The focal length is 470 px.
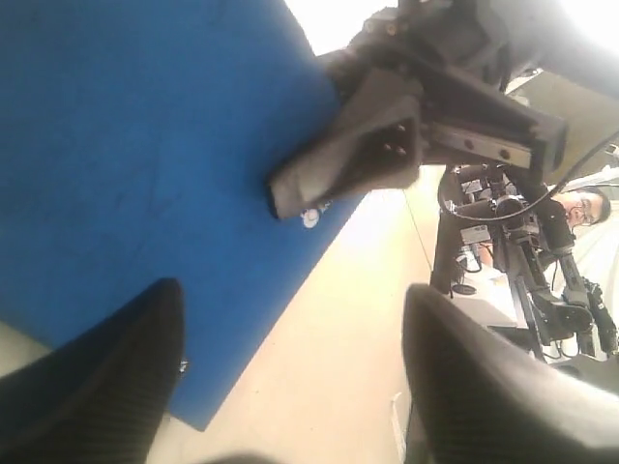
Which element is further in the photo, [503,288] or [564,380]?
[503,288]

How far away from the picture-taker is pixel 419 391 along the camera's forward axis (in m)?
0.112

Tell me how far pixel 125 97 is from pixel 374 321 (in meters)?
0.391

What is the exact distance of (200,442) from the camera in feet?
0.718

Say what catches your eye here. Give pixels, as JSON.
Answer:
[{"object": "small white logo", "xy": [312, 215]}]

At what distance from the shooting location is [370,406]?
1.353 feet

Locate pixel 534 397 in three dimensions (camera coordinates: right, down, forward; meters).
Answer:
(0.033, 0.027, 0.070)

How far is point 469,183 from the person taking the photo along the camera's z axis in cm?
168.9

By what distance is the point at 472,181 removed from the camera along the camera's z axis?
1677mm

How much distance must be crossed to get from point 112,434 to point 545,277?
122.5 centimetres

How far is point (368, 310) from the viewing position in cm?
47.7

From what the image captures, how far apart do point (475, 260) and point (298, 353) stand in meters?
1.060

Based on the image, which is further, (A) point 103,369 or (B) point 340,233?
(B) point 340,233

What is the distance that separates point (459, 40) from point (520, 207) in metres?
0.984

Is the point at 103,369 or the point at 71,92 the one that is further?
the point at 71,92

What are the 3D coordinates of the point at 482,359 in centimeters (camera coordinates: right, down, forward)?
(3.0, 2.6, 8.4)

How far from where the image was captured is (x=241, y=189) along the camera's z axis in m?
0.180

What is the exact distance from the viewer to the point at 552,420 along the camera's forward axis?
0.205 ft
